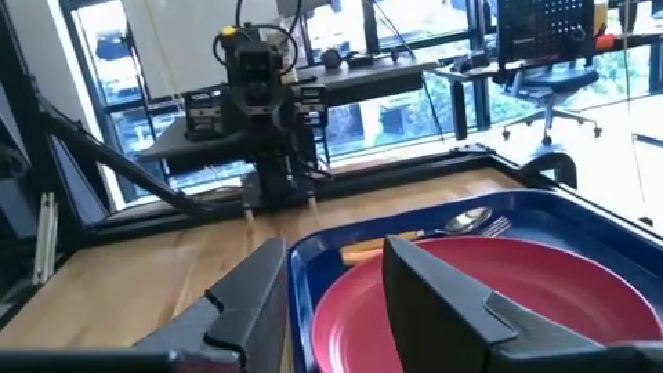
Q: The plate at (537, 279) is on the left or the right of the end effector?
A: Confirmed: right.
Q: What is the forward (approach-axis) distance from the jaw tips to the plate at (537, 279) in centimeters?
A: The plate at (537, 279): 25.4 centimeters.
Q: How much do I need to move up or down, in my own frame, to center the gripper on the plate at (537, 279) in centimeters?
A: 17.5 centimeters down relative to the gripper axis.
